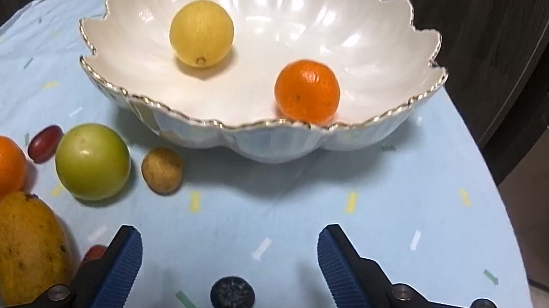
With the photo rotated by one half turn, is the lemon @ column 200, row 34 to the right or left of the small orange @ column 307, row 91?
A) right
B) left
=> A) right
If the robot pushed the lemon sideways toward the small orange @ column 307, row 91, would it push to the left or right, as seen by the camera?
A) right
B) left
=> A) right
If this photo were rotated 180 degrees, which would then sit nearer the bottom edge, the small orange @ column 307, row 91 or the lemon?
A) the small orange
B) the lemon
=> B) the lemon
